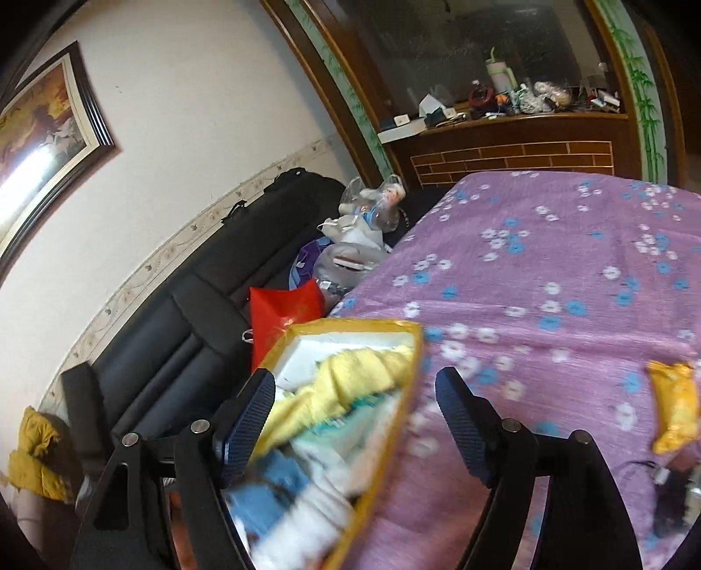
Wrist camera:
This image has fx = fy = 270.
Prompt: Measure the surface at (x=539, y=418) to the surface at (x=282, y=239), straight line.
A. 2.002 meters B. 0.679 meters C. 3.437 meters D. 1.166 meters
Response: D

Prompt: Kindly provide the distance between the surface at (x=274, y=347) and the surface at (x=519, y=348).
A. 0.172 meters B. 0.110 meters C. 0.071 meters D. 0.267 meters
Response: D

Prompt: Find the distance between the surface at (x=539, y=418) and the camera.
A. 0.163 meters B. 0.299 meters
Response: A

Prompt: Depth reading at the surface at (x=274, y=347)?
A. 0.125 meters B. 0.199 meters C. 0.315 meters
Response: C

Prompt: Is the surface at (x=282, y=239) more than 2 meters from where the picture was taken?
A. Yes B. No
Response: B

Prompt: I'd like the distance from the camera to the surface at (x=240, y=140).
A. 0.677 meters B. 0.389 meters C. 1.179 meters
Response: C

